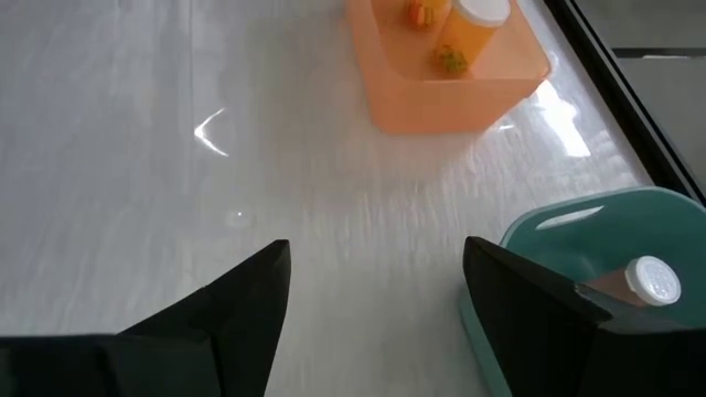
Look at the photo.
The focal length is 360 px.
Moving straight along its axis, the tool tip reaches the level of the white cap seen at [653, 280] after 6 centimetres.
Taken left-right from the claw, the white cap seen at [653, 280] is located 15 centimetres to the right.
